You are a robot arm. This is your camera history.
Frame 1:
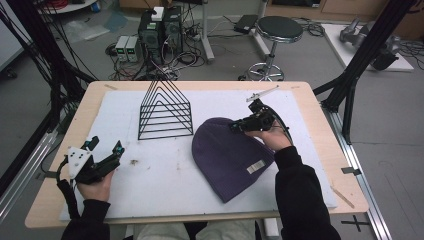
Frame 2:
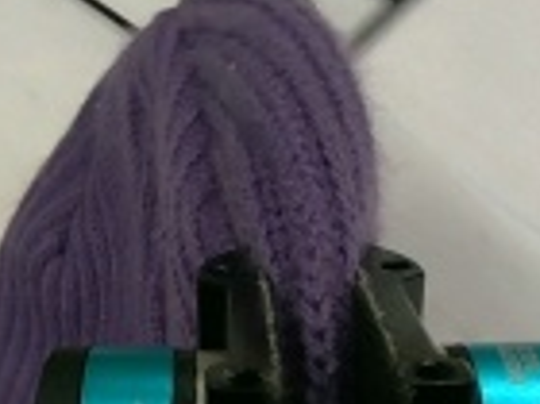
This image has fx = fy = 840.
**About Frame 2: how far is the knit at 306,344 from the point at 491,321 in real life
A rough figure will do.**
The 3D distance between the point at 491,321 and the knit at 306,344 comes to 5in.

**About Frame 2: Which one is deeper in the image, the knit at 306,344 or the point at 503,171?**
Checking the point at 503,171 against the knit at 306,344, the farther from the camera turns out to be the point at 503,171.

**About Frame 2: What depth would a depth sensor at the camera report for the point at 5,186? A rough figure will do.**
In camera coordinates, the point at 5,186 has a depth of 11in.

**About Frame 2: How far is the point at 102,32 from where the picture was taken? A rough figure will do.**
From the lens, the point at 102,32 is about 12in away.

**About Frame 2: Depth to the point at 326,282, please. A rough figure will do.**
The point at 326,282 sits 5in from the camera.

